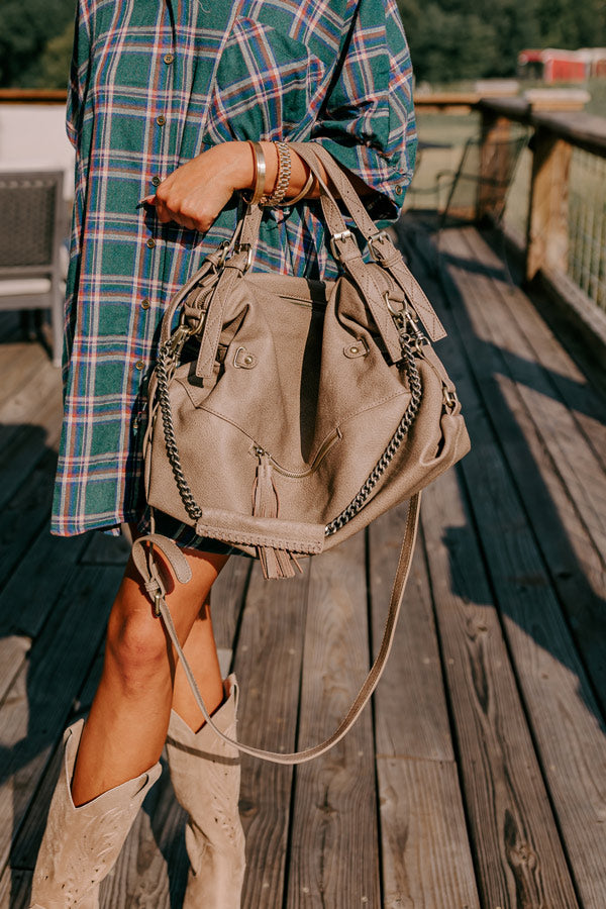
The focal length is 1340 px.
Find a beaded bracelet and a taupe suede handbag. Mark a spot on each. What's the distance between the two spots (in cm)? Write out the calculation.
Beaded bracelet: at (281, 176), depth ≈ 149.6 cm
Taupe suede handbag: at (295, 410), depth ≈ 153.3 cm
Difference across the image ≈ 26.2 cm
Depth difference = 153.3 − 149.6 = 3.7 cm
Total distance = √(difference across the image² + depth difference²) = √(26.2² + 3.7²) = 26.5 cm
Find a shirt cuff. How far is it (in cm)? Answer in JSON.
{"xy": [372, 177], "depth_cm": 155.3}
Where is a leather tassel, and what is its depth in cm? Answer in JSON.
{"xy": [270, 509], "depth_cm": 149.4}
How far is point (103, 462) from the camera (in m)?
1.58
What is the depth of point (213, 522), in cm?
146.3
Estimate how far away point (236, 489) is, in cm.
148.1
